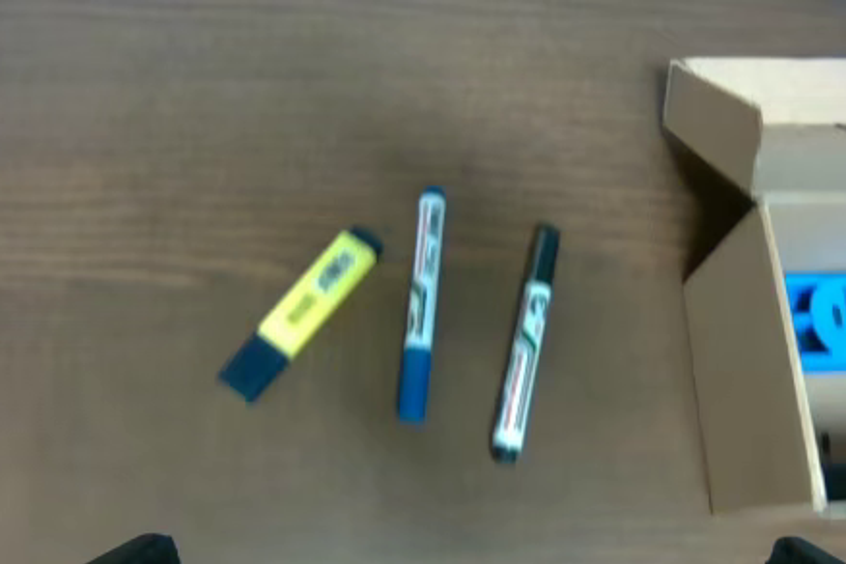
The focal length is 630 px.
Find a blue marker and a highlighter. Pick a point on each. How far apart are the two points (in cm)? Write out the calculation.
Blue marker: at (425, 273), depth ≈ 35.3 cm
Highlighter: at (348, 259), depth ≈ 35.4 cm
Gap in the image plane ≈ 4.4 cm
Depth gap = 35.4 − 35.3 = 0.1 cm
Straight-line distance = √(gap in the image plane² + depth gap²) = √(4.4² + 0.1²) = 4.4 cm
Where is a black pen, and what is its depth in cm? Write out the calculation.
Pixel: (541, 263)
Edges: (503, 463), (550, 226)
Size in pixels = √((550 − 503)² + (463 − 226)²) = 242 px
Actual size ≈ 13.9 cm
Distance = focal length × actual size ÷ size in pixels = 630 × 13.9 ÷ 242 = 36.2 cm
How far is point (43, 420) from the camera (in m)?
0.337
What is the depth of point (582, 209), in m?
0.387
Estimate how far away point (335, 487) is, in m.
0.332
